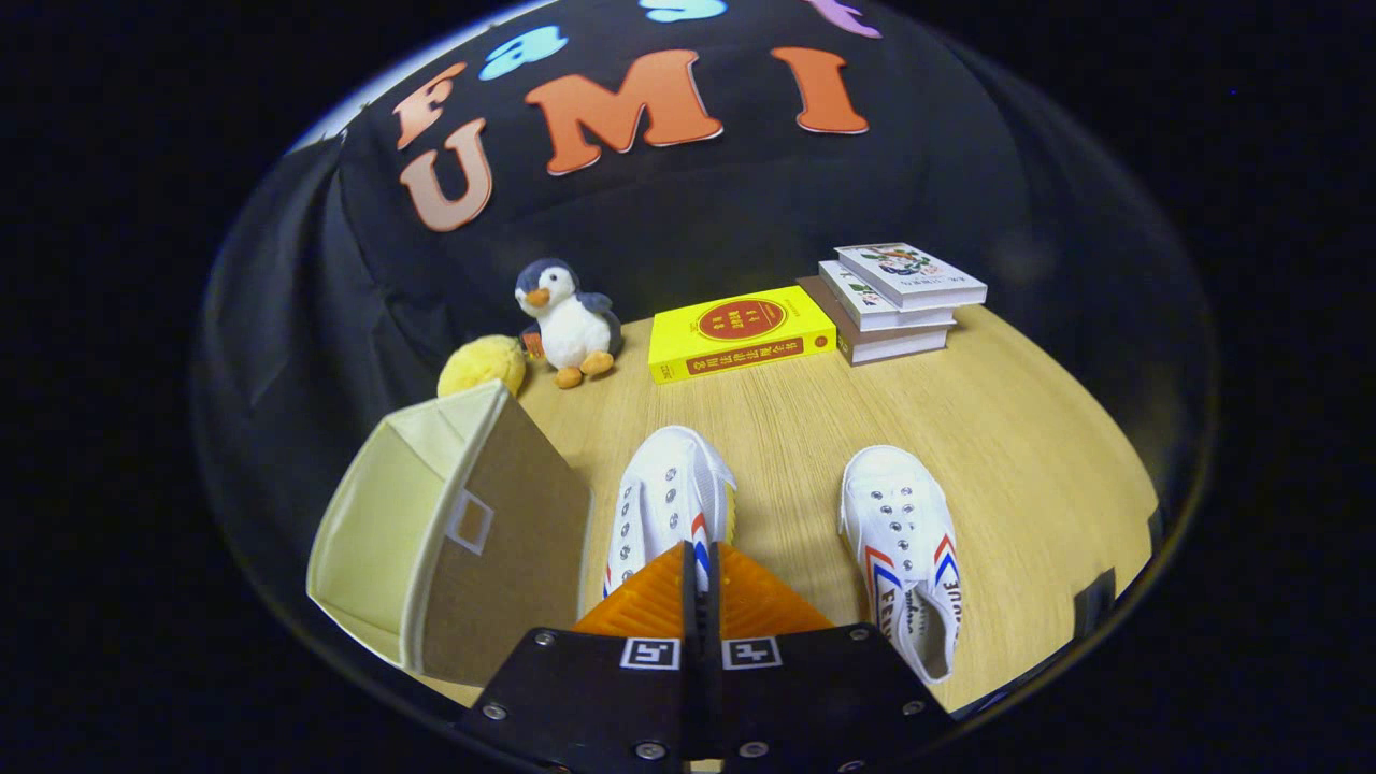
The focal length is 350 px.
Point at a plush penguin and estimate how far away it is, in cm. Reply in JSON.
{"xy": [564, 323], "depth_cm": 52.1}
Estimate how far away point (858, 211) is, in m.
0.595
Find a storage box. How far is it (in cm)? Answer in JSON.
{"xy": [473, 538], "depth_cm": 17.0}
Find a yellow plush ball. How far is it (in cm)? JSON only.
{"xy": [483, 363], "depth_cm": 50.3}
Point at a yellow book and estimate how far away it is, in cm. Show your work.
Pixel: (742, 333)
Endpoints: (650, 349), (826, 314)
Span in the image = √((826 - 650)² + (349 - 314)²) = 179 px
True span ≈ 27.3 cm
Distance = focal length × true span / span in the image = 350 × 27.3 / 179 = 53.4 cm
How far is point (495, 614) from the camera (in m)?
0.151
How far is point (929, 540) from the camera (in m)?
0.182
